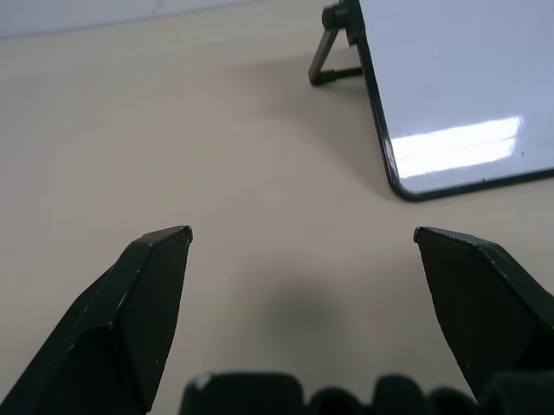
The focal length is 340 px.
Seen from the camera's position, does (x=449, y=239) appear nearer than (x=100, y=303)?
No

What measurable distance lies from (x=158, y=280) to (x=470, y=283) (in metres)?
0.069

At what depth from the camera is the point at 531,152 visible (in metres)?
0.169

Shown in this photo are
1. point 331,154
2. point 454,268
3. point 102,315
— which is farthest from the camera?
point 331,154

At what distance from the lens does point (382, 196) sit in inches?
7.19

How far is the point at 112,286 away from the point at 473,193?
0.567 feet

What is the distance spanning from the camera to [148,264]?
0.070m

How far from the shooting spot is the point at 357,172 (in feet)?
0.638

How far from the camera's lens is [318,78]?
0.241 m

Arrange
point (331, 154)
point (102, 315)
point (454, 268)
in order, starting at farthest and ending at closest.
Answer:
point (331, 154)
point (454, 268)
point (102, 315)

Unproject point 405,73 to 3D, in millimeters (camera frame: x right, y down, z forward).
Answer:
(67, -72, 178)

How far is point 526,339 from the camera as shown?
0.199 feet

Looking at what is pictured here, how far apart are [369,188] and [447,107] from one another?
57 mm

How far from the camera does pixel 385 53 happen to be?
0.180 metres

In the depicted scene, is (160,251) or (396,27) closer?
(160,251)

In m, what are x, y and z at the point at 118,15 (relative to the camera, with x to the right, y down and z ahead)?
(-0.170, -0.208, 0.359)

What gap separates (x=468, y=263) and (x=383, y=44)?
0.146 m

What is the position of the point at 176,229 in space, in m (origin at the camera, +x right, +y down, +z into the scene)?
(-0.028, 0.005, 0.093)

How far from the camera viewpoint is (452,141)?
6.74 inches

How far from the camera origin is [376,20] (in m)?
0.182

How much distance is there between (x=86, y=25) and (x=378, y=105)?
347 mm

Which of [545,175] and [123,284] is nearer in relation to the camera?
[123,284]
